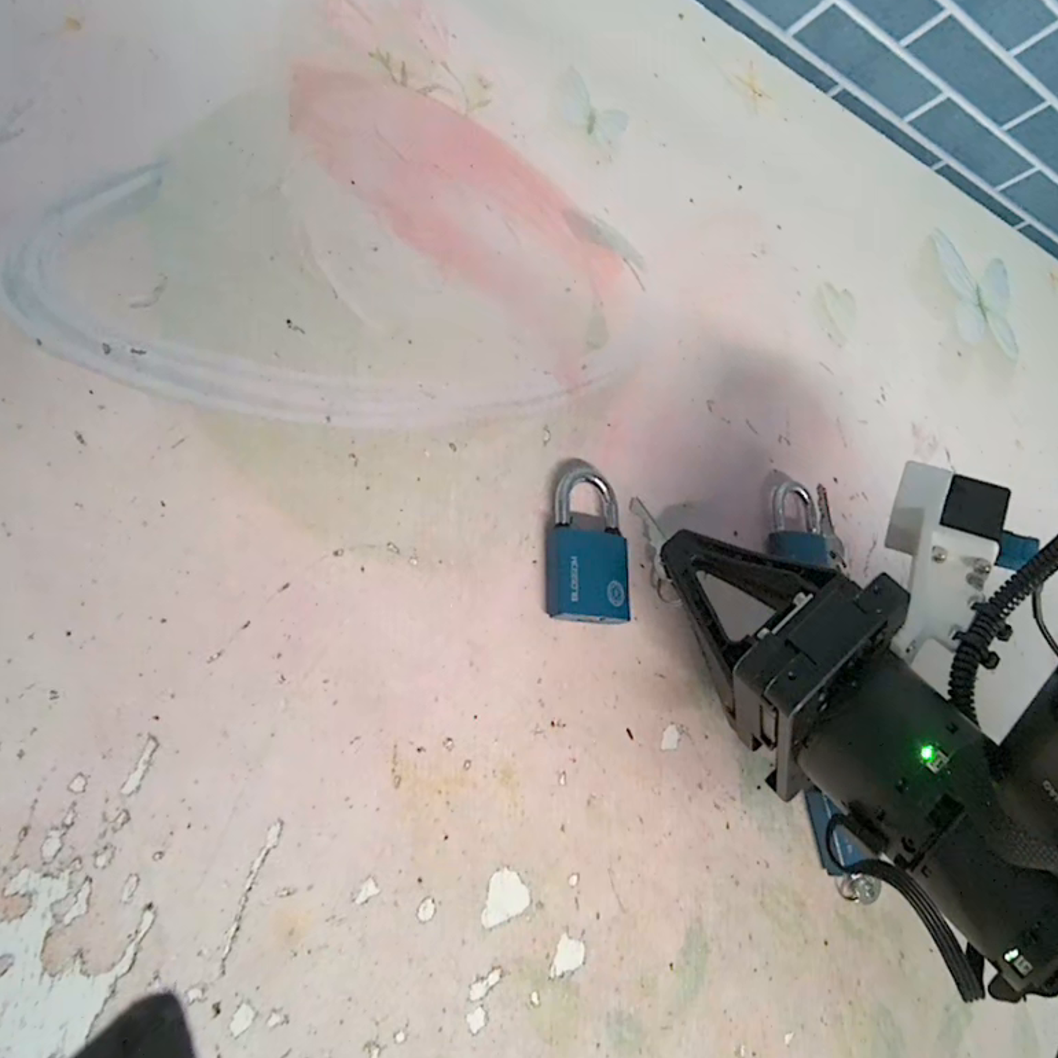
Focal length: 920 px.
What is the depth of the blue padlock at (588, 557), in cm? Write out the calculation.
Real size ≈ 6.9 cm
Edges: (588, 465), (588, 621)
Apparent size = 621 - 465 = 156 px
Distance = focal length * real size / apparent size = 920 * 6.9 / 156 = 40.7 cm
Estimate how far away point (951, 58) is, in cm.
61.0
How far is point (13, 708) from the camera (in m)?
0.260
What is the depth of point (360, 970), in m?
0.304
